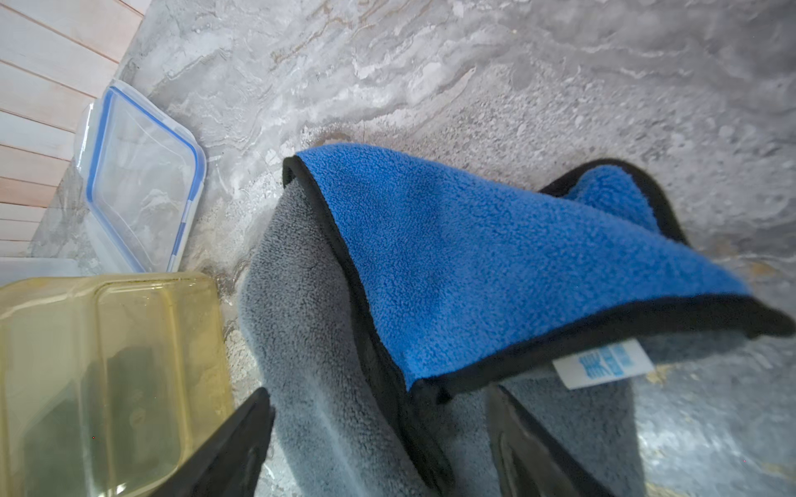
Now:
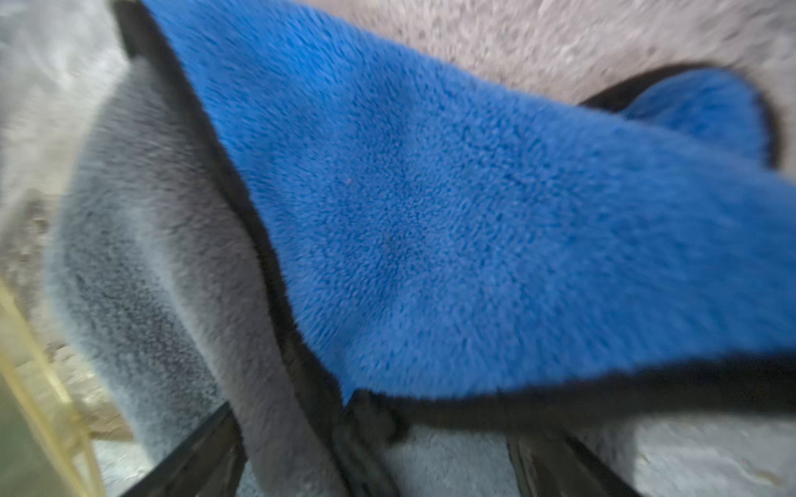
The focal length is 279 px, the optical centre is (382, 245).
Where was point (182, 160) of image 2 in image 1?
[313, 233]
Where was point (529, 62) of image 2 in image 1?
[515, 162]
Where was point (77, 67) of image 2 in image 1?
[244, 186]
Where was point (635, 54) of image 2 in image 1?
[582, 152]
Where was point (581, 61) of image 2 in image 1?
[548, 159]
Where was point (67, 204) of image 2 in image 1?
[256, 258]
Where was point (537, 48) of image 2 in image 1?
[519, 154]
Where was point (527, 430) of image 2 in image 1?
[511, 374]
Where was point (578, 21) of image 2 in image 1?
[542, 137]
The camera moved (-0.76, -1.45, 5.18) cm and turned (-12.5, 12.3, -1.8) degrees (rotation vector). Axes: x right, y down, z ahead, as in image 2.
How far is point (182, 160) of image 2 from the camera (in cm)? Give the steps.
Match in image 1: (313, 233)
Lens distortion: small
Corrected for the turn = (313, 233) rotated by (12.5, -12.3, 1.8) degrees = (242, 163)
Parallax in x = 242 - 182 = 60 px
Pixels from centre = 242 - 382 = -140 px
Depth = (focal length · move right - pixels from centre · move ahead) / parallax = (279 · (-0.76) - (-140) · 5.18) / 60 = (-212.04 - (-725.2)) / 60 = 513.16 / 60 = 8.6 cm
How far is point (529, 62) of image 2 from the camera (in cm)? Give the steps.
Match in image 1: (515, 162)
Lens distortion: small, but non-square pixels can throw off triangulation
Depth ≈ 8.6 cm
